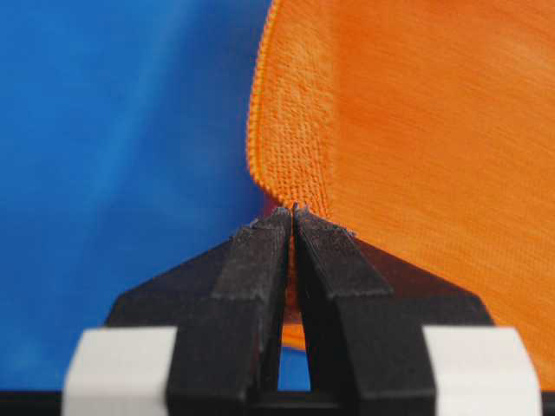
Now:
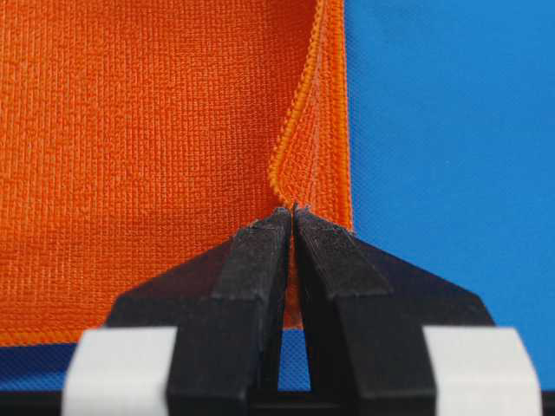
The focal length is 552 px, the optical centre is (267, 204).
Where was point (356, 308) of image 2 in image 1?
on the gripper
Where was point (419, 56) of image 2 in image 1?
out of view
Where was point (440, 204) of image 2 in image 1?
out of view
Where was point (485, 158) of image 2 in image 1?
out of view
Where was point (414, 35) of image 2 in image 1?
out of view
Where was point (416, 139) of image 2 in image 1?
out of view
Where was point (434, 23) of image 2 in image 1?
out of view
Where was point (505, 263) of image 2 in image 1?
out of view
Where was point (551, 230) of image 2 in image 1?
out of view
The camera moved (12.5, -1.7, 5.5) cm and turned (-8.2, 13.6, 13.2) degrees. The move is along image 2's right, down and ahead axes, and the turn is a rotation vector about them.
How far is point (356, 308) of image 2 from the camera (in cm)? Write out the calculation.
Same point in image 1: it moves with the camera, so can't triangulate
Estimated depth ~ 7.6 cm
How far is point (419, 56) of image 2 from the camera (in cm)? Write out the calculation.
Same point in image 1: out of view, so can't triangulate
Estimated depth ~ 21.8 cm
